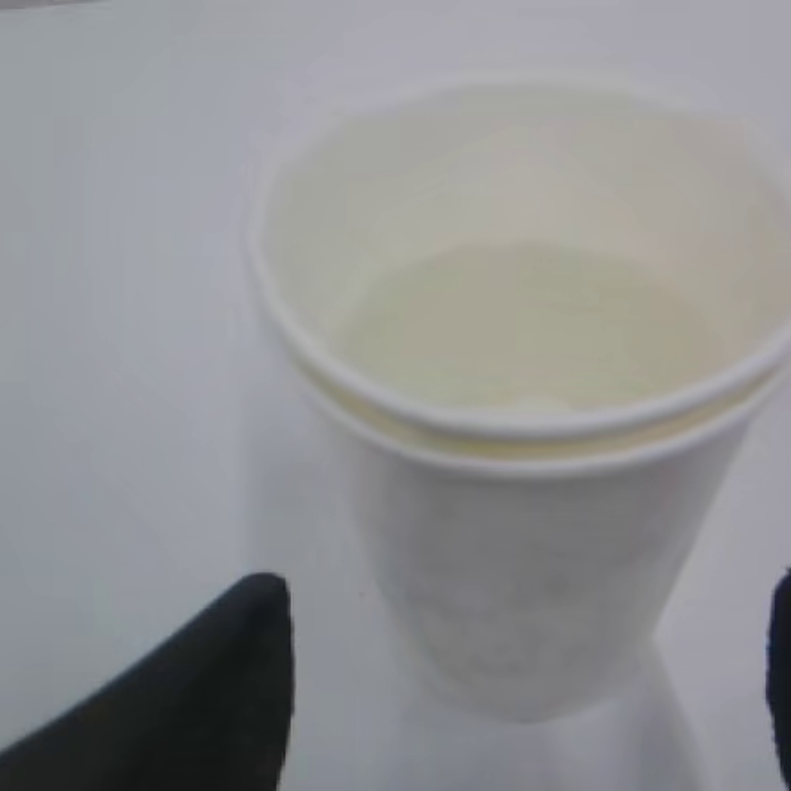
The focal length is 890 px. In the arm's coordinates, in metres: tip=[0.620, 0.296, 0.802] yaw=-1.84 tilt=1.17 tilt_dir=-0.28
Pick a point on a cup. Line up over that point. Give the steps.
Cup: at (531, 387)
Spot straight below the gripper: (533, 638)
Error right in the image ≈ 0.001 m
Error up in the image ≈ 0.060 m
Image right, in the arm's axes = (cos(yaw), sin(yaw)) = (cos(-1.84), sin(-1.84)) = (-0.266, -0.964)
Image up, in the arm's axes = (-sin(yaw), cos(yaw)) = (0.964, -0.266)
Move = error right * image right + error up * image up = 0.001 * (-0.266, -0.964) + 0.060 * (0.964, -0.266) = (0.058, -0.017) m
New position = tip + move = (0.620, 0.296) + (0.058, -0.017) = (0.678, 0.279) m
Length of the move = sqrt(0.058^2 + (-0.017)^2) = 0.060 m
Lined up before moving (within 0.02 m)? 0.060 >= 0.02, so no
